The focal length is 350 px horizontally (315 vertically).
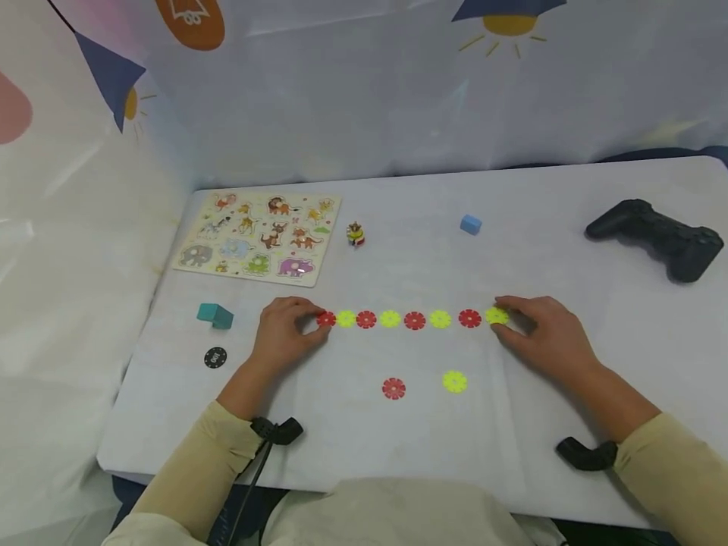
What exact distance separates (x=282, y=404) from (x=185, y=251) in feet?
1.27

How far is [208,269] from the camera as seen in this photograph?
2.093ft

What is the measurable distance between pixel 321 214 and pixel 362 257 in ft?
0.45

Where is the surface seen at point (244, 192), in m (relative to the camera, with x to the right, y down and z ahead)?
(-0.260, -0.195, 0.735)

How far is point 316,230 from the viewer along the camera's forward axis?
0.66m

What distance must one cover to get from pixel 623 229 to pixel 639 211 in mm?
34

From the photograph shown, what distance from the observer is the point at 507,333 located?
1.672 feet

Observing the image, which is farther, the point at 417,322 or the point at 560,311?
the point at 417,322

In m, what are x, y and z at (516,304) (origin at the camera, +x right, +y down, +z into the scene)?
(0.210, 0.049, 0.503)

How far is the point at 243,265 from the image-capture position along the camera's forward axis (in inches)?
24.78

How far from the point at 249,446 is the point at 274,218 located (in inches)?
17.73

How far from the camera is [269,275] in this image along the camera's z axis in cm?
61.7

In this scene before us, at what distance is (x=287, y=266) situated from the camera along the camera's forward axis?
62.2 cm

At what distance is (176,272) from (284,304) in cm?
26.9

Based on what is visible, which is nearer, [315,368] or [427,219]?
[315,368]

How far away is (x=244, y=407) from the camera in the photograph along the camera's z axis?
447 millimetres

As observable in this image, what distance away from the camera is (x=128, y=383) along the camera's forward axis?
21.36 inches

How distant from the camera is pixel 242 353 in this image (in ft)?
1.82

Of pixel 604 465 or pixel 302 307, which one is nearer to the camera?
pixel 604 465

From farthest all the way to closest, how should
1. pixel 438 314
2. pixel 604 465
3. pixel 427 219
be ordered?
pixel 427 219
pixel 438 314
pixel 604 465

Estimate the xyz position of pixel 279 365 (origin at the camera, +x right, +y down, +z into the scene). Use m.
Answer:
(-0.121, 0.147, 0.486)

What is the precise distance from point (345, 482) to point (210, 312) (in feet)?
1.08

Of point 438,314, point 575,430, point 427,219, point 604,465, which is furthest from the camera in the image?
point 427,219
